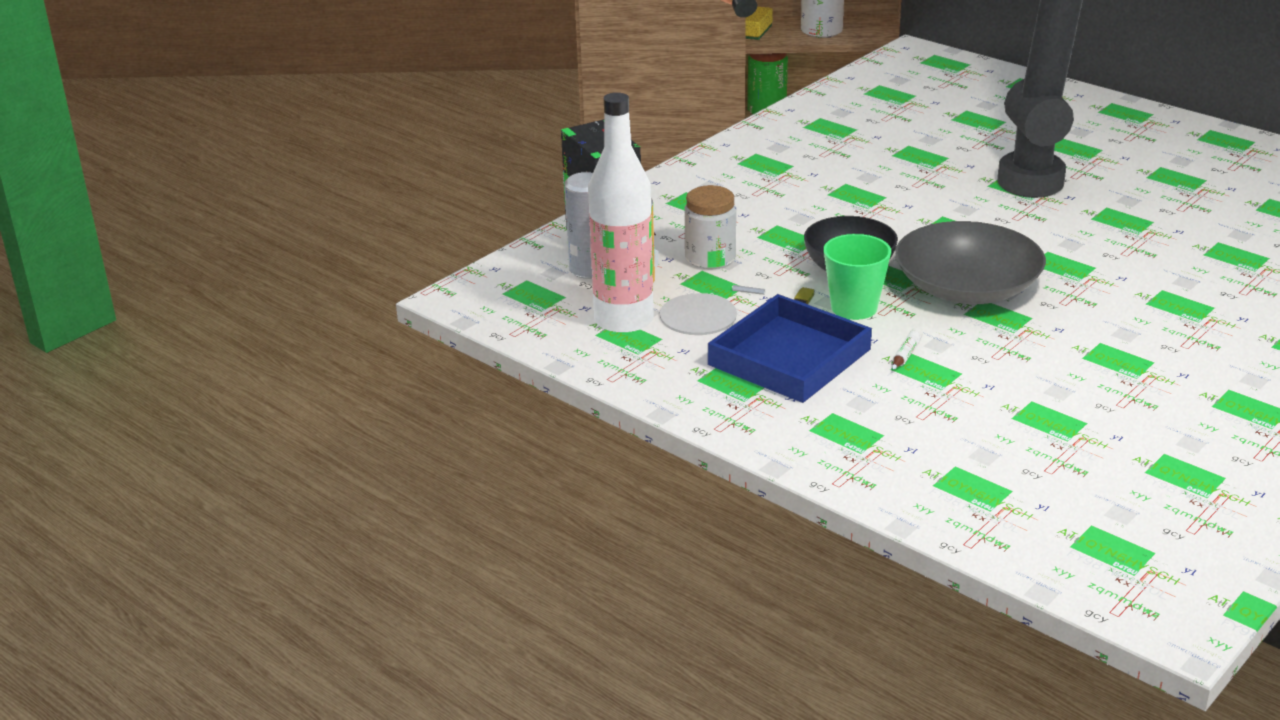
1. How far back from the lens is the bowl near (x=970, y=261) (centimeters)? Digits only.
219
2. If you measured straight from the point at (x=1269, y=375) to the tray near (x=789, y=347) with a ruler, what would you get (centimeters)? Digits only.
57
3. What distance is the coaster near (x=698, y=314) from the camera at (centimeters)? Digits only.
210
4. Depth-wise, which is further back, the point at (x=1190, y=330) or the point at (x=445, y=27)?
point at (x=445, y=27)
